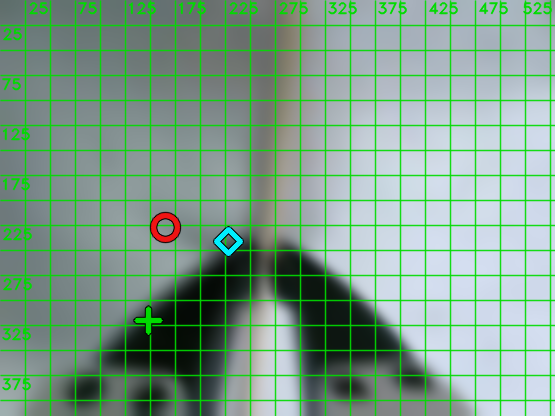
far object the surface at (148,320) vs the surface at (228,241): surface at (228,241)
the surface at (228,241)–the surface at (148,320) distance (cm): 3.4
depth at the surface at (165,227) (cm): 11.7
